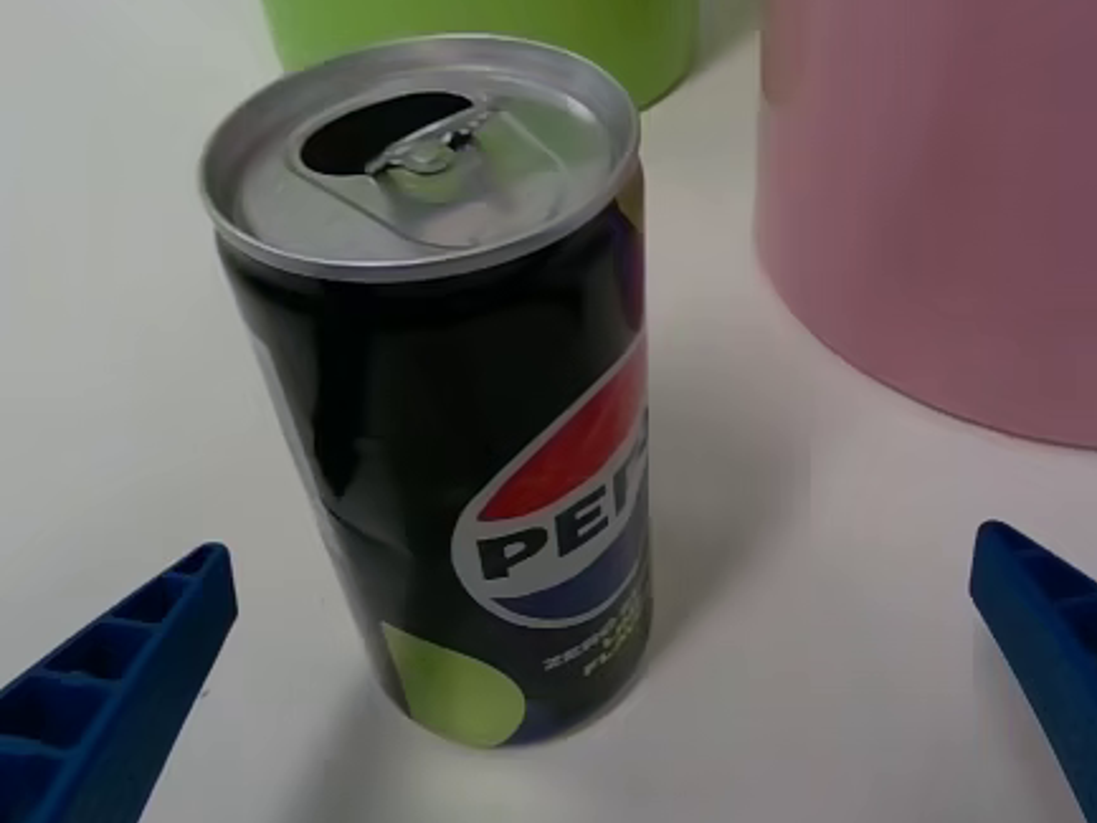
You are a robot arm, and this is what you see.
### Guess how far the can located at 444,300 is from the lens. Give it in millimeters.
105

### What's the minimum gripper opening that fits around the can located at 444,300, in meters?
0.047

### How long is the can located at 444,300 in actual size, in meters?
0.111

